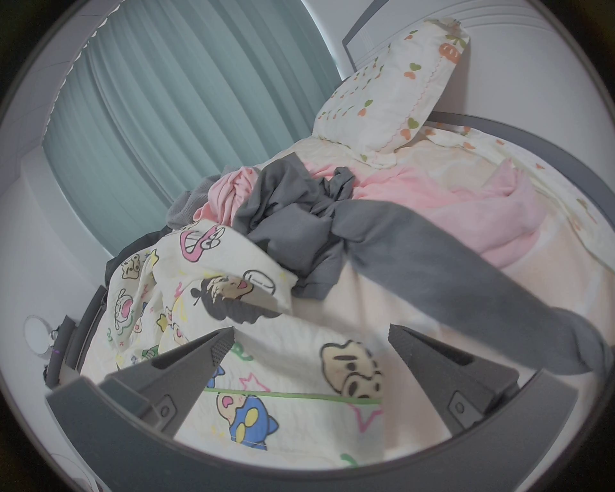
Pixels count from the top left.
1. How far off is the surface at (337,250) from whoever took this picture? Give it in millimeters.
136 millimeters
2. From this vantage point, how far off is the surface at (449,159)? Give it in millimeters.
184 millimeters
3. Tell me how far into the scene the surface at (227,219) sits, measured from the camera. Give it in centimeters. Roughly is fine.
18 centimeters
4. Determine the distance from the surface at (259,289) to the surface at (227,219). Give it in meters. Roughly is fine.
0.12 meters
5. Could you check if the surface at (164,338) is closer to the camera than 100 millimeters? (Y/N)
N
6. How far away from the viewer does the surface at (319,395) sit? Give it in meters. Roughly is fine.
0.08 meters
